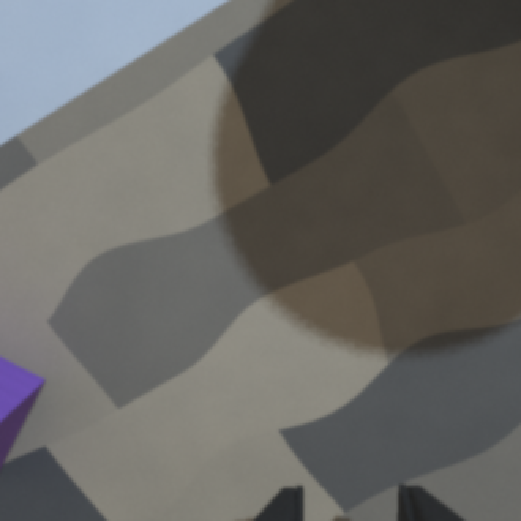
Q: Give me the depth of point <71, 386>. Give it in cm.
A: 14.6 cm
Q: Which way should you move, and how far in each direction, so you point directly at point <41, 234> (cm)?
A: left 6.8 cm, up 5.2 cm
Q: Is point <71, 386> to the gripper's left or to its right?
A: left
Q: Along the approach direction, how far is point <41, 234> past the fingertips (cm)?
A: 2.6 cm
Q: In the gripper frame, how far must I translate up or down so I'm aligned with point <71, 386> (cm)?
A: up 1.6 cm
